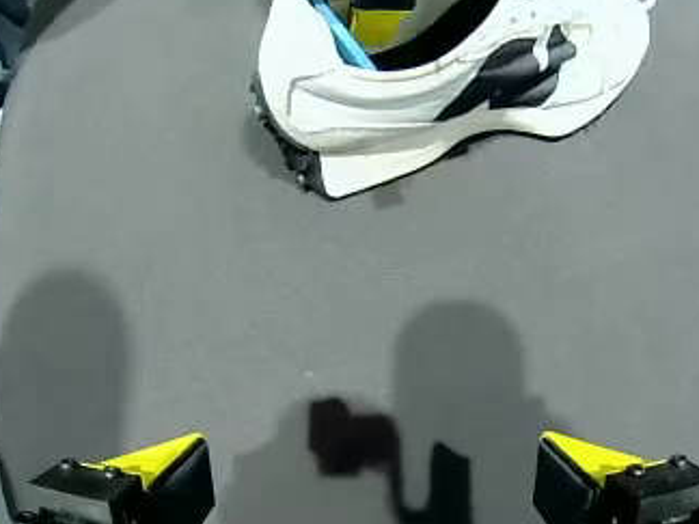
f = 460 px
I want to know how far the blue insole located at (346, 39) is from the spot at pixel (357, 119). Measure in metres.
Best guess: 0.041 metres.
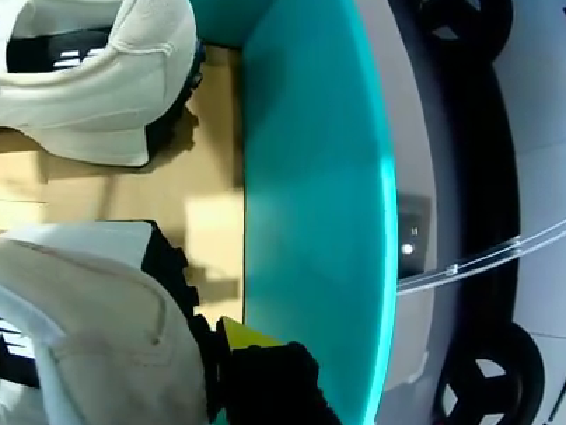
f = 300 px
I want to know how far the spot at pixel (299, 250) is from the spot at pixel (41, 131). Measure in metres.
Best guess: 0.156 metres.
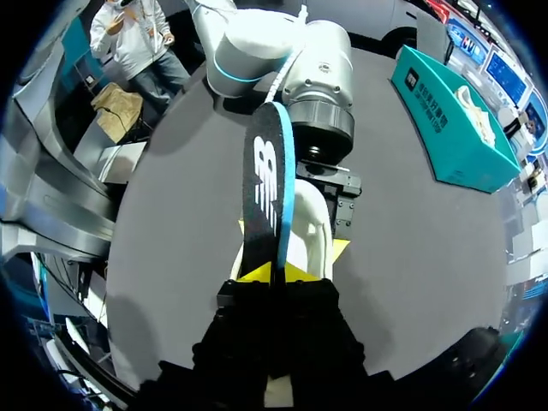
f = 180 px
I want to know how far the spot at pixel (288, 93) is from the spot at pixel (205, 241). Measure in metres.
Best guess: 0.228 metres.
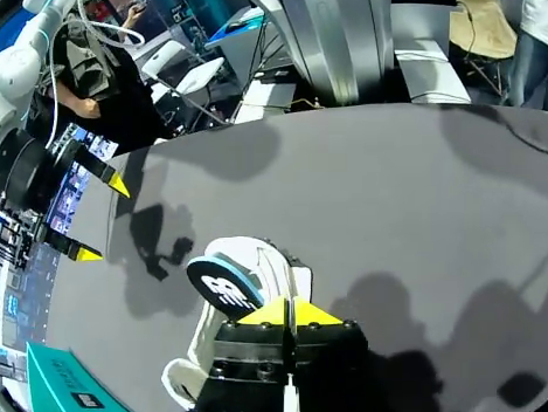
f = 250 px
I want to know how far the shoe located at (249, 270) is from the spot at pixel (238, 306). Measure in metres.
Best guess: 0.039 metres.
